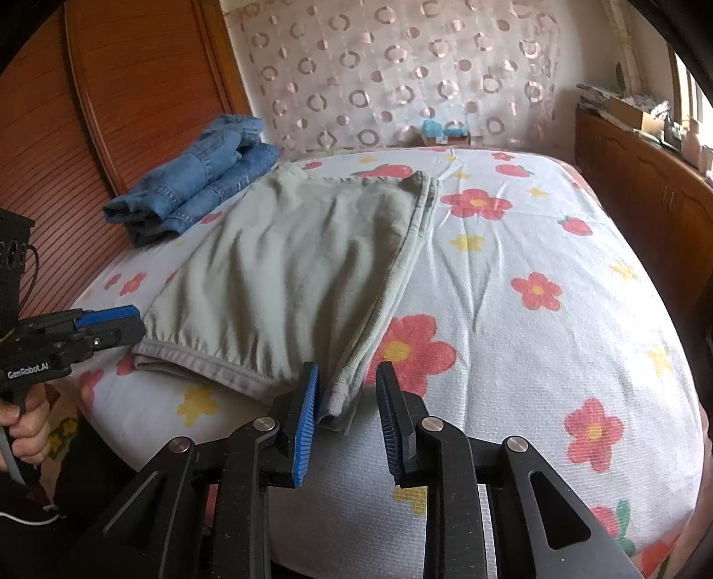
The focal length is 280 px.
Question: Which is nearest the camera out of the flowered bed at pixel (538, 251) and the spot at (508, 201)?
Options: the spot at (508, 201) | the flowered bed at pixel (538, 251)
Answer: the flowered bed at pixel (538, 251)

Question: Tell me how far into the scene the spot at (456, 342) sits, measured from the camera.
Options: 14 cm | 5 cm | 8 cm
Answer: 14 cm

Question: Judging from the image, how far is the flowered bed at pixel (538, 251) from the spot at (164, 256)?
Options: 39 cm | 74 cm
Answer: 39 cm

